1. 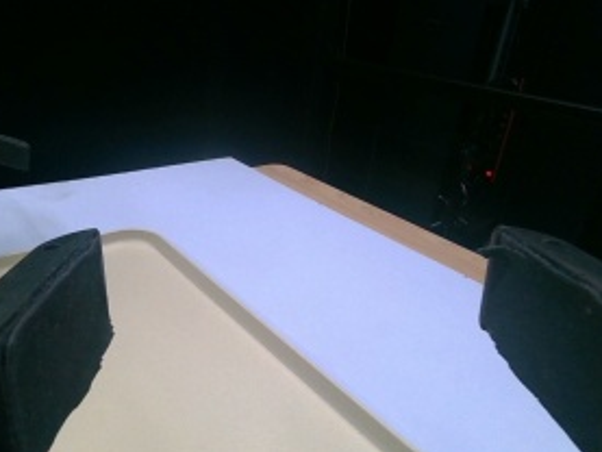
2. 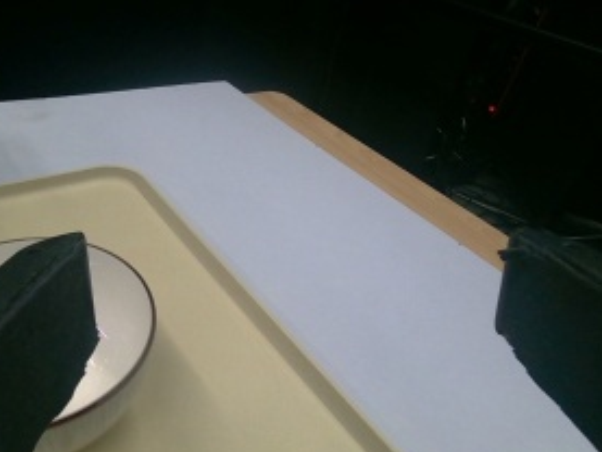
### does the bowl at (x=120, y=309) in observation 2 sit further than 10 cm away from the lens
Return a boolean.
True

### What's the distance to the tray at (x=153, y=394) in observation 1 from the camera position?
About 28.2 cm.

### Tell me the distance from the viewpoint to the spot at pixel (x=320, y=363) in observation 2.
That's 29.0 cm.

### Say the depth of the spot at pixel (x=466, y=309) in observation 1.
Roughly 42.4 cm.

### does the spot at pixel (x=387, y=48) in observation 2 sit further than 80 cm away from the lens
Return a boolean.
True

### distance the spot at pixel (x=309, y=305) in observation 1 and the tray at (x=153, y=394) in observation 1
Around 15.6 cm.

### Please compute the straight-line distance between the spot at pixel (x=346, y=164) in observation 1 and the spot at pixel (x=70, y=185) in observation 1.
roughly 128.7 cm

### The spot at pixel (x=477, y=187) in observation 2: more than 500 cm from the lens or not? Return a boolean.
False

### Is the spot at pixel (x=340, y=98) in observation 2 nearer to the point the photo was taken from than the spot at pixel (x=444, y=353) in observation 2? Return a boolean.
False

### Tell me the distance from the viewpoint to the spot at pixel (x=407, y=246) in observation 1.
It's 56.1 cm away.

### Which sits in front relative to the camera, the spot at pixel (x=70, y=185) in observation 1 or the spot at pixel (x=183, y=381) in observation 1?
The spot at pixel (x=183, y=381) in observation 1 is nearer.

